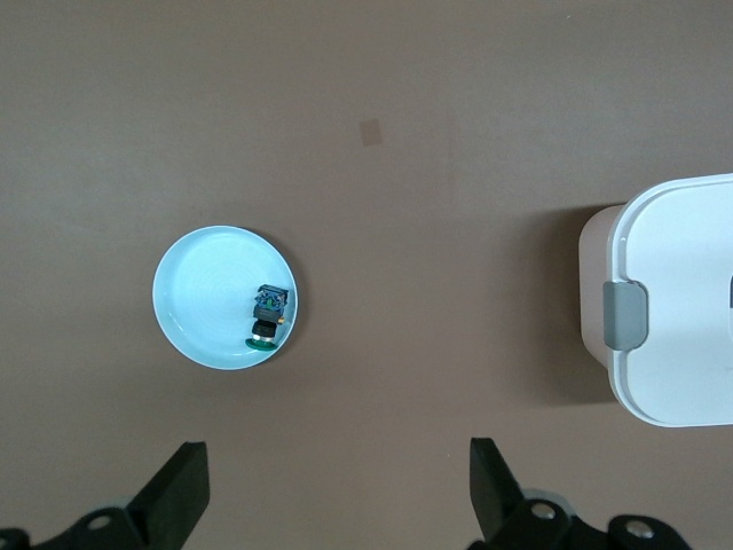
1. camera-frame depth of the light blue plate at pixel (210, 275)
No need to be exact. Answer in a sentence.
The range from the camera to the light blue plate at pixel (210, 275) is 57 centimetres.
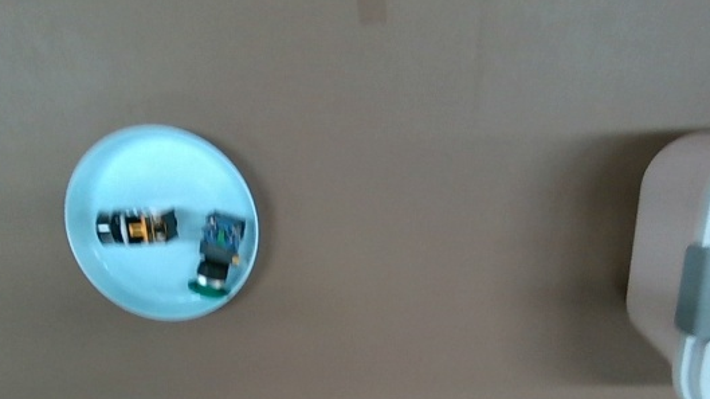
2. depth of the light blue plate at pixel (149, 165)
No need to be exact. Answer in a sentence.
The range from the camera to the light blue plate at pixel (149, 165) is 49 centimetres.
